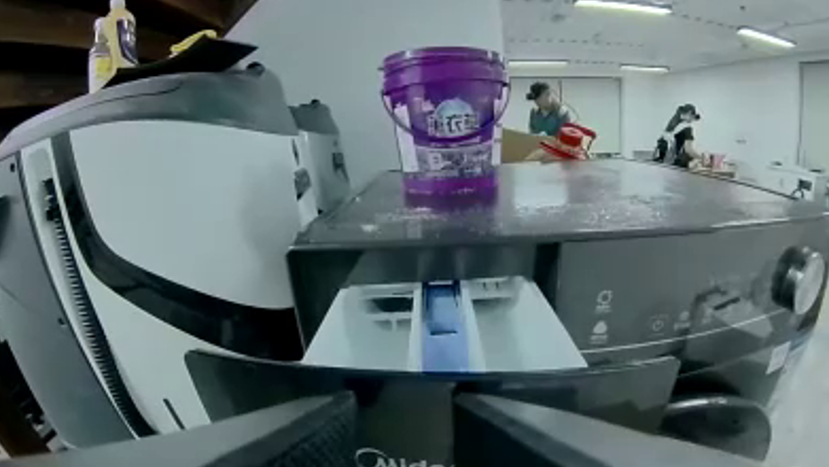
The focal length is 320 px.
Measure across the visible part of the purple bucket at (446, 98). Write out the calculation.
True size ~ 13.0 cm
Edges: (395, 122), (497, 122)
Size in pixels = 497 - 395 = 102 px
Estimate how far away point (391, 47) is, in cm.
148.9
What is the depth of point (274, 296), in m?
0.490
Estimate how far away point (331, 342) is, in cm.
20.5
